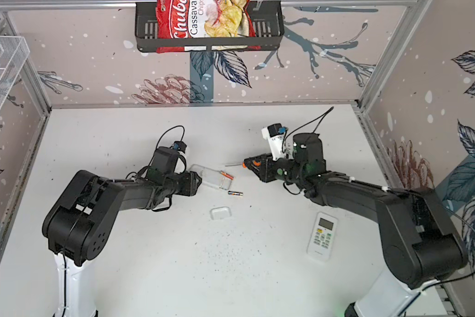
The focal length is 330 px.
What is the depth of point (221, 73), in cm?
119.1
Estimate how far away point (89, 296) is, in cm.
62.8
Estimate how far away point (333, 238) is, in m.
0.90
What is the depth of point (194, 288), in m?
0.84
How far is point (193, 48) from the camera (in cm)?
91.5
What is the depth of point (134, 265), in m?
0.87
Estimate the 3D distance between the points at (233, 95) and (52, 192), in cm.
70.8
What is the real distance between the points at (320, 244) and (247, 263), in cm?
19.9
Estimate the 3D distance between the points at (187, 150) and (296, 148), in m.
0.30
